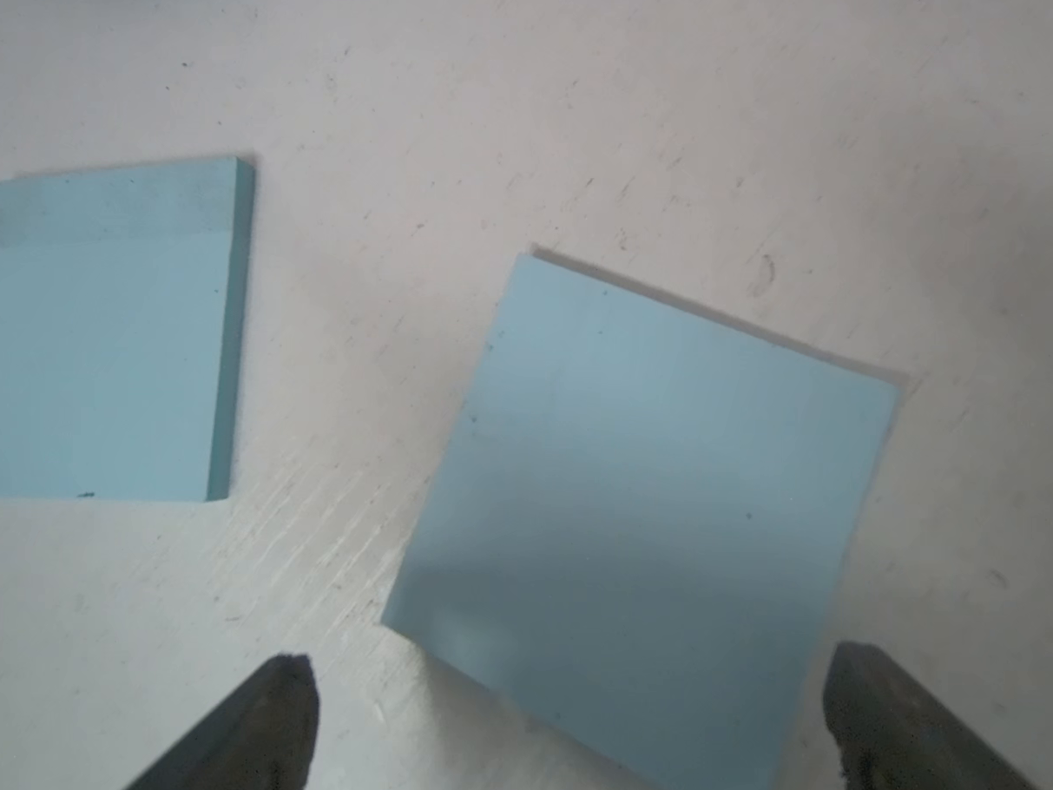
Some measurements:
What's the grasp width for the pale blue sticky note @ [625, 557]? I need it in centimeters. 7.9
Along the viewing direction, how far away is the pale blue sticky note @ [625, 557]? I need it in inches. 4.6
